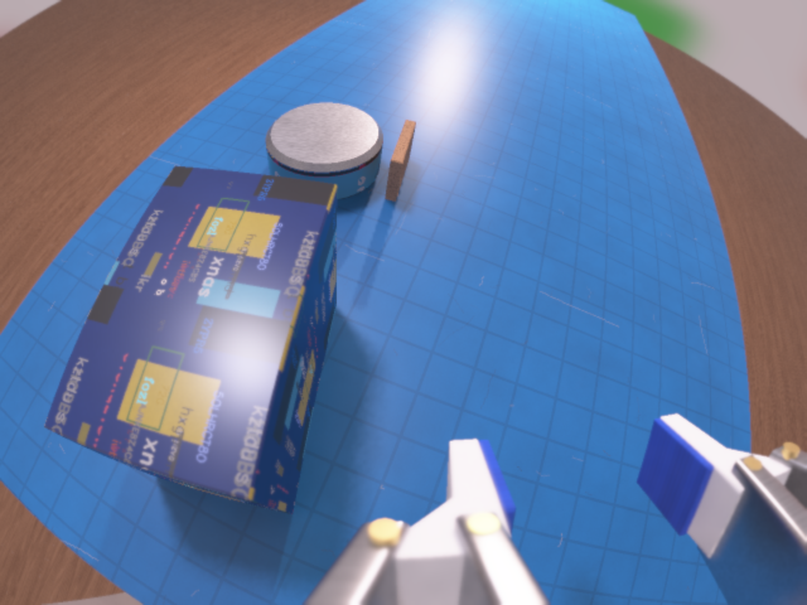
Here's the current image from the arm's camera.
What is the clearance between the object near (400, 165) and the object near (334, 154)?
Roughly 0.010 meters.

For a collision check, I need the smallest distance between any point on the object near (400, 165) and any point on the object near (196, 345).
Roughly 0.095 meters.

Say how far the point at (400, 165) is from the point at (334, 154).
Roughly 0.044 meters.

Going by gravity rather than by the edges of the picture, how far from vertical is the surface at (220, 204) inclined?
Roughly 90°.

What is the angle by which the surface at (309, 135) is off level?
Roughly 0°.

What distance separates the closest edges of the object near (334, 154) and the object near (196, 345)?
Roughly 0.077 meters.

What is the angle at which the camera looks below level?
Roughly 58°.

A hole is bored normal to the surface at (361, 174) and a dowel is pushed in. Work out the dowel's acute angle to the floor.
Roughly 0°.

